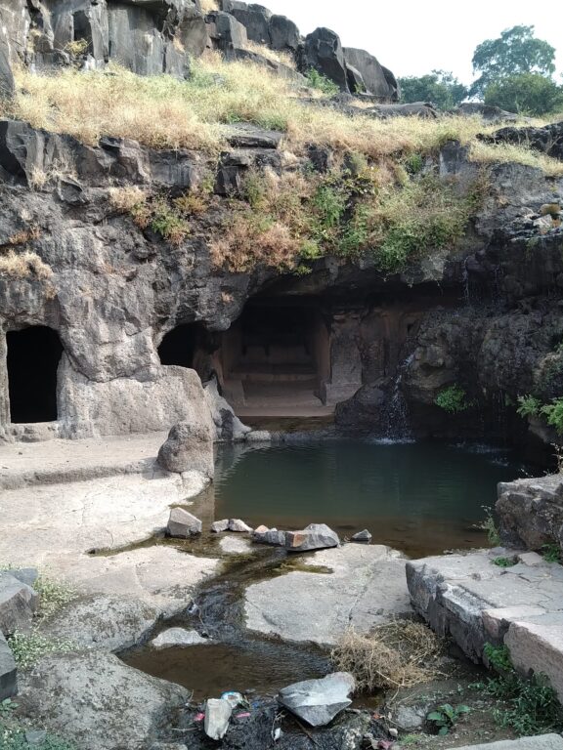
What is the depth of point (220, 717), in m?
4.479
